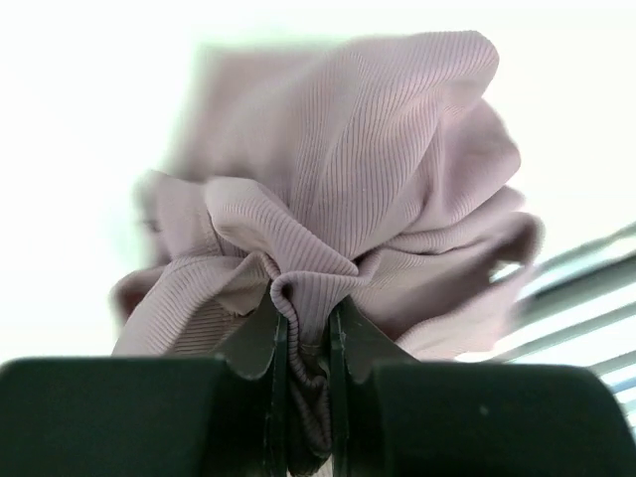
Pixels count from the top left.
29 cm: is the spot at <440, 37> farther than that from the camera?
No
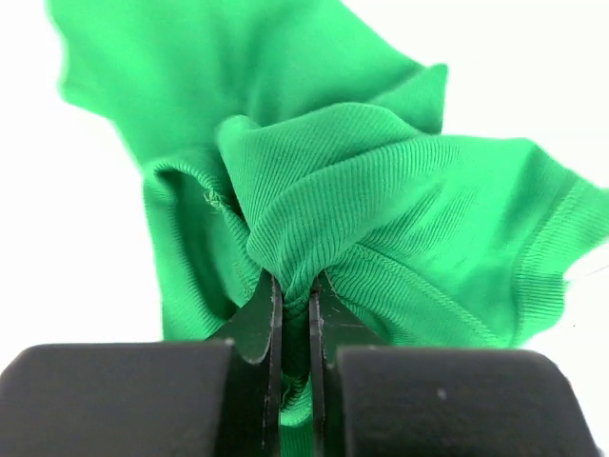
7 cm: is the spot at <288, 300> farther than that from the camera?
Yes
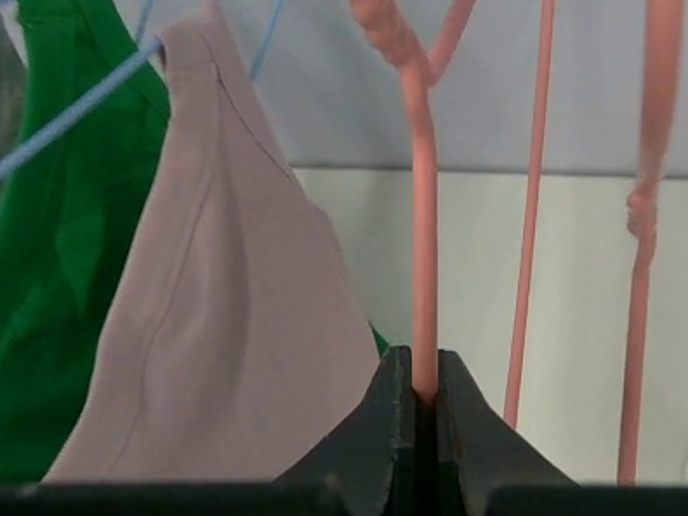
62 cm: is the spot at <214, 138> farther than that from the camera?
No
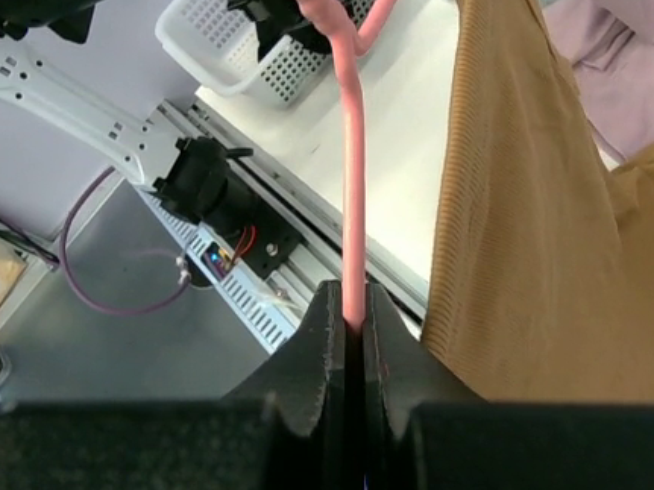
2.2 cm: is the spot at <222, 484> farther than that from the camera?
Yes
